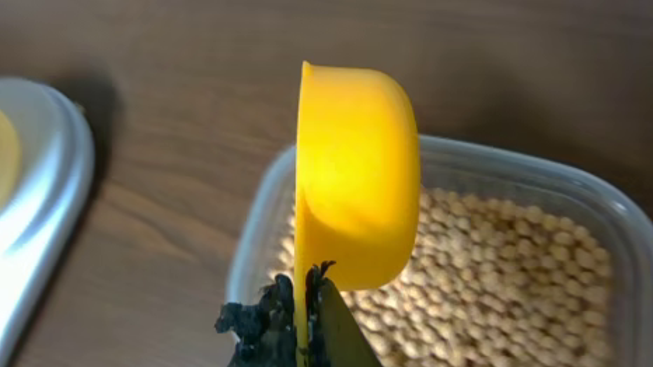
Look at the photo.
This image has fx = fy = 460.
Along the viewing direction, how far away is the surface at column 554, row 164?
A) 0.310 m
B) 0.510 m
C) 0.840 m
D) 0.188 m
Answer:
D)
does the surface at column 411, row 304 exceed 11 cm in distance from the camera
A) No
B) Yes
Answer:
B)
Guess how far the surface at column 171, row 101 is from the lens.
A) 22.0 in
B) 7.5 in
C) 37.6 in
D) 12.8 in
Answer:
D)
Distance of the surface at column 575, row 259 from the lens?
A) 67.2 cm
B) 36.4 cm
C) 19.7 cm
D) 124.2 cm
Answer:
C)
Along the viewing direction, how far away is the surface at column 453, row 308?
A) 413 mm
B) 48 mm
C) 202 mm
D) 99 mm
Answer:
C)
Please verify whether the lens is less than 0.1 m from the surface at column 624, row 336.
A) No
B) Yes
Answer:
A)
